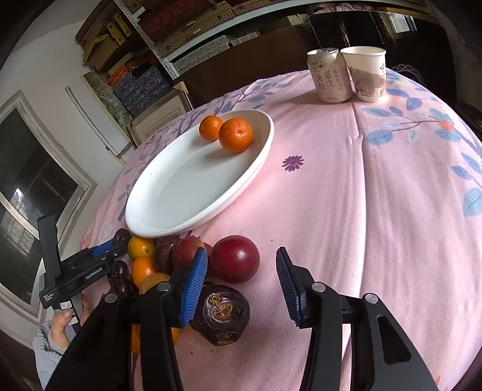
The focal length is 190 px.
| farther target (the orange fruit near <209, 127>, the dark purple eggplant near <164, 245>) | the orange fruit |
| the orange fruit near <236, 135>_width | 45 millimeters |
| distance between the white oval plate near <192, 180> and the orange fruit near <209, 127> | 99 millimeters |
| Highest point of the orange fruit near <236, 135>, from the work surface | 50 millimeters |
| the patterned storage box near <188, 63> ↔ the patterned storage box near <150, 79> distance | 355 millimeters |
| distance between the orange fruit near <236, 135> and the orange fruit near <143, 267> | 189 millimeters |
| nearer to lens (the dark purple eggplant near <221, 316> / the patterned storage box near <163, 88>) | the dark purple eggplant |
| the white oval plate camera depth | 265 millimeters |
